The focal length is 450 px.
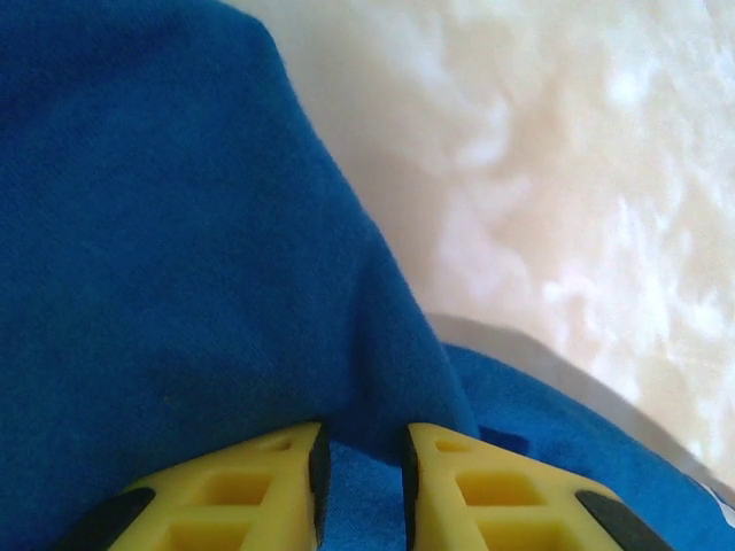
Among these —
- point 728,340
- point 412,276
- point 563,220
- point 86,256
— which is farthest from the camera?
point 728,340

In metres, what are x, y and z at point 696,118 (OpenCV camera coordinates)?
(0.115, -0.055, 0.152)

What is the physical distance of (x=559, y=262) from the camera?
127 millimetres

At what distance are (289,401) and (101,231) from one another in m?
0.042

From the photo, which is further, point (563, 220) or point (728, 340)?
point (728, 340)

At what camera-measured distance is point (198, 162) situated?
7.6 centimetres

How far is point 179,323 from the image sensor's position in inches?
2.94

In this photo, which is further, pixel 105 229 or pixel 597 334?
pixel 597 334

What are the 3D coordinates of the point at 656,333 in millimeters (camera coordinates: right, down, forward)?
(99, 18, 150)

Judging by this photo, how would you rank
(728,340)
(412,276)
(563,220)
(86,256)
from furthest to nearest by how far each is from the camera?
(728,340), (563,220), (412,276), (86,256)

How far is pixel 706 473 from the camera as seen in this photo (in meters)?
0.171

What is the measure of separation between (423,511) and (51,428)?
2.33 inches

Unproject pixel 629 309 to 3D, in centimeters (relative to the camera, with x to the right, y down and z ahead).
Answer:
(8.6, 1.0, 14.3)

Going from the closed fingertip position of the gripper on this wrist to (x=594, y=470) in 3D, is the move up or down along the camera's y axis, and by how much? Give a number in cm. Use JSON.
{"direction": "down", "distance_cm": 2.1}

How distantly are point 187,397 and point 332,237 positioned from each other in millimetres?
38

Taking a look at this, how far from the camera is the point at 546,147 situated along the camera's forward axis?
121 millimetres

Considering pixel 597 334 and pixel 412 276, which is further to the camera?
pixel 597 334

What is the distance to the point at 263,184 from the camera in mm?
81

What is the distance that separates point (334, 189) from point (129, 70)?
39 millimetres

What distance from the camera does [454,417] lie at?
0.093 metres

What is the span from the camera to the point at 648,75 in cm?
13.9

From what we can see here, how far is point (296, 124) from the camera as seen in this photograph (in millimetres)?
82

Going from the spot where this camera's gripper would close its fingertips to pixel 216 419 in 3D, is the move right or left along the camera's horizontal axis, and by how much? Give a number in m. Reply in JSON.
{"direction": "left", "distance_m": 0.025}

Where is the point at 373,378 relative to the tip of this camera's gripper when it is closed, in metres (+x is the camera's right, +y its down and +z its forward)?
(0.002, -0.015, -0.007)

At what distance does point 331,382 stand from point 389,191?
0.044 m

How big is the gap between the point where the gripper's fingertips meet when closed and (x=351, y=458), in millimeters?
5

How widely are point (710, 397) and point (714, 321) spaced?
29 mm
